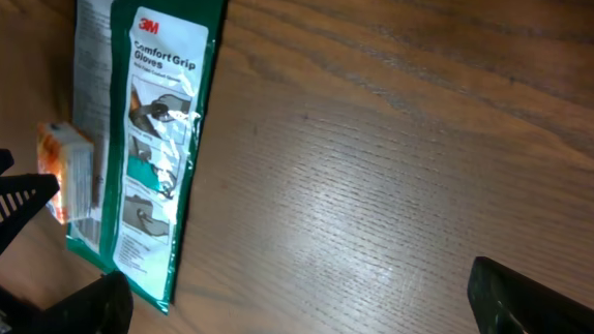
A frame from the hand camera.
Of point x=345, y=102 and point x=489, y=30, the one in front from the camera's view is point x=489, y=30.
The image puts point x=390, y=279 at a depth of 22 cm.
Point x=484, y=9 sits 16 cm from the camera.
